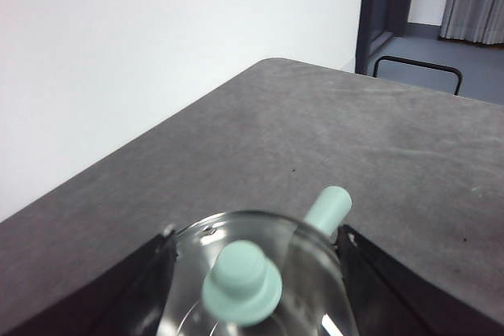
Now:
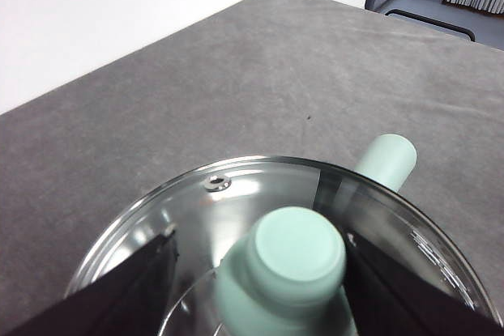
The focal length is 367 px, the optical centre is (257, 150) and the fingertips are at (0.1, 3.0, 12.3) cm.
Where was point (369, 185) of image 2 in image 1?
[303, 227]
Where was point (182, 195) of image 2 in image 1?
[187, 240]
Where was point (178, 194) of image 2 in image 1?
[184, 240]
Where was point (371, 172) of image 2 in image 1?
[313, 217]
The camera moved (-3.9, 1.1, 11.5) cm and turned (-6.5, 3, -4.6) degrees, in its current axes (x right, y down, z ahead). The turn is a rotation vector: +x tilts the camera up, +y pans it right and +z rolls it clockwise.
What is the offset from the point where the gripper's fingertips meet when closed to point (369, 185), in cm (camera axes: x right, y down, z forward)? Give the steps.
In image 1: (303, 227)
Lens distortion: small
Corrected for the turn = (303, 227) rotated by (6.5, -3, 4.6) degrees = (278, 187)
Disparity in x = 278 - 369 = -91 px
Pixels from centre = 278 - 257 = 21 px
Depth = (focal length * move right - pixels from centre * move ahead) / disparity = (367 * (-3.9) - 21 * 11.5) / (-91) = (-1431.3 - 241.5) / (-91) = -1672.8 / (-91) = 18.4 cm
Right of the camera = (x - centre x) * depth / focal length = (369 - 257) * 18.4 / 367 = 5.6 cm
Down from the camera = (y - centre y) * depth / focal length = (185 - 150) * 18.4 / 367 = 1.8 cm
Offset = (right, down, depth) - fingertips = (5.6, 1.8, 18.4) - (0.1, 3.0, 12.3) = (5.5, -1.2, 6.1) cm
Would closing now pinch that exact spot? no
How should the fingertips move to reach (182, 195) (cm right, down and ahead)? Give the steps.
In image 1: (187, 240)
Lens distortion: small
Corrected for the turn = (187, 240) rotated by (6.5, -3, 4.6) degrees = (163, 191)
Disparity in x = 163 - 182 = -19 px
Pixels from centre = 163 - 257 = -94 px
Depth = (focal length * move right - pixels from centre * move ahead) / disparity = (367 * (-3.9) - (-94) * 11.5) / (-19) = (-1431.3 - (-1081)) / (-19) = -350.3 / (-19) = 18.4 cm
Right of the camera = (x - centre x) * depth / focal length = (182 - 257) * 18.4 / 367 = -3.8 cm
Down from the camera = (y - centre y) * depth / focal length = (195 - 150) * 18.4 / 367 = 2.3 cm
Offset = (right, down, depth) - fingertips = (-3.8, 2.3, 18.4) - (0.1, 3.0, 12.3) = (-3.9, -0.7, 6.1) cm
Would closing now pinch that exact spot? no
